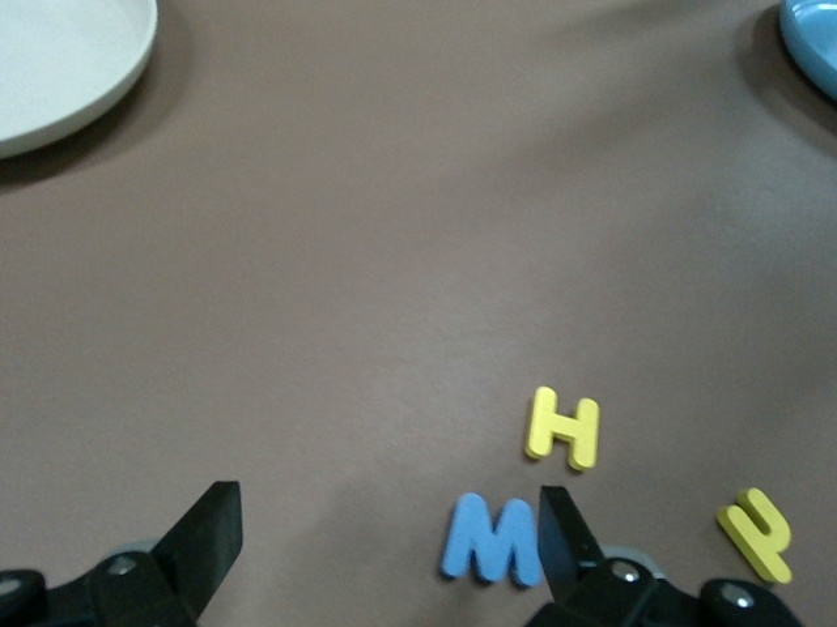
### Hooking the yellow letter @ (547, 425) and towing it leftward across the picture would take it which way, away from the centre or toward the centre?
Toward the centre

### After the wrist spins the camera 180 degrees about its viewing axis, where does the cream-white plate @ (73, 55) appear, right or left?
Right

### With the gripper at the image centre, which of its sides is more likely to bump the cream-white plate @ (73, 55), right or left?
Left

